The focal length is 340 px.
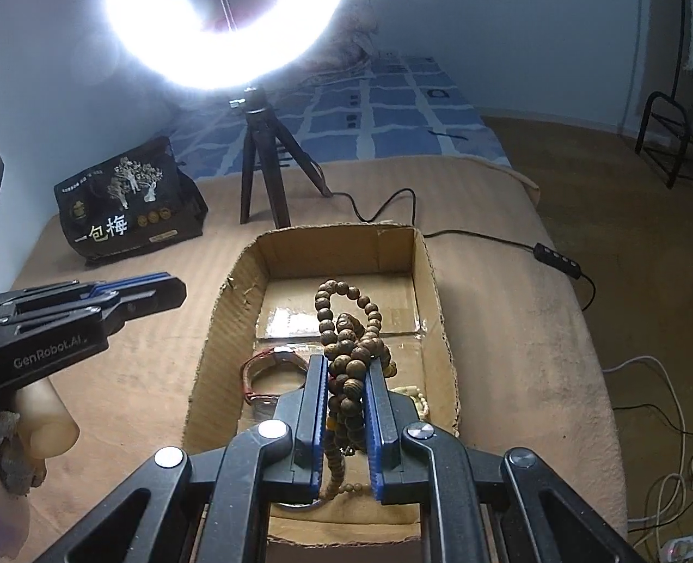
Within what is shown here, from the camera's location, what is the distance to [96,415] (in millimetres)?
266

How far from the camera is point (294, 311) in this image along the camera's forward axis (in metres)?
0.326

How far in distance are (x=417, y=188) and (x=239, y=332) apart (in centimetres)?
31.5

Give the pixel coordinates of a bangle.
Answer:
[274,359]

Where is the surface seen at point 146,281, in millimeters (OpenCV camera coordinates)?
(-110, 0, 161)

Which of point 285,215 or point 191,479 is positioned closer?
point 191,479

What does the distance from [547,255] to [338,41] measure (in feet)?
2.964

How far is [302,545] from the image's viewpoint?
0.141 m

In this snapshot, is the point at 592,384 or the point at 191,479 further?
the point at 592,384

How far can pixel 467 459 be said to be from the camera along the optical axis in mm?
64

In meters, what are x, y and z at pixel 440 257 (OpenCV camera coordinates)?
(0.104, -0.027, 0.363)

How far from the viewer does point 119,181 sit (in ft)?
1.232

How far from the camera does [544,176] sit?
1.065 m

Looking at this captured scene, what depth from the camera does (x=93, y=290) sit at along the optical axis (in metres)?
0.154

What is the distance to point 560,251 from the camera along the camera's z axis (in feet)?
2.666

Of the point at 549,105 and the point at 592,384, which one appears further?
the point at 549,105

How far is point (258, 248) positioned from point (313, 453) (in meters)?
0.278

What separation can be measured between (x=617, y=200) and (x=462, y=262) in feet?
3.625
